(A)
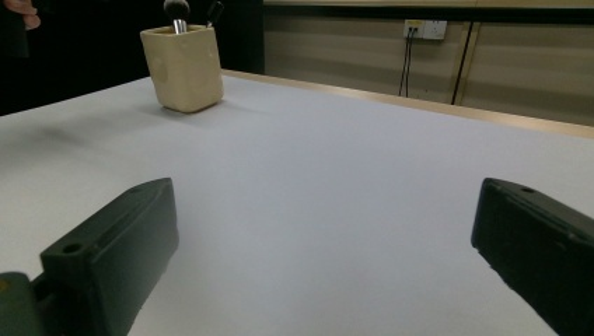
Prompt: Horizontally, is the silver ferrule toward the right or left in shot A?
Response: left

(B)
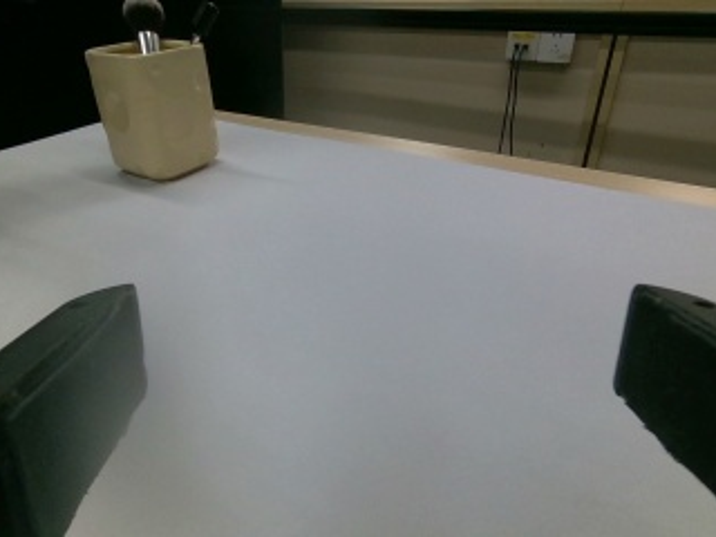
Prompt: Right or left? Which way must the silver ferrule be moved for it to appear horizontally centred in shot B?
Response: right

